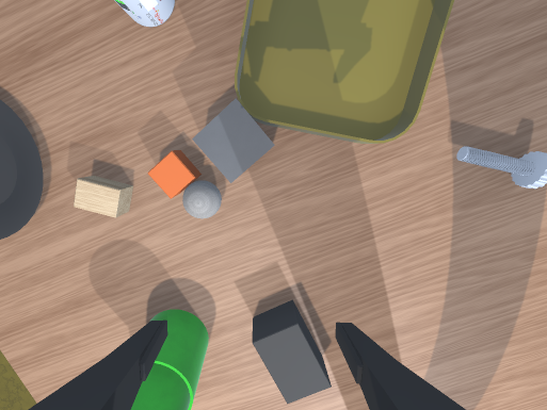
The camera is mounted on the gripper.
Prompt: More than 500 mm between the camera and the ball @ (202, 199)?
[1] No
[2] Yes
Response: [1]

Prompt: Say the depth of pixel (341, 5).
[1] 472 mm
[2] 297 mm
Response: [2]

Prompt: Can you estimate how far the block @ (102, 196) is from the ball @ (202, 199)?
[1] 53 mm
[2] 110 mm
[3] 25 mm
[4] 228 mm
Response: [2]

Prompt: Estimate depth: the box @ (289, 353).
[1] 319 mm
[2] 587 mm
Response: [1]

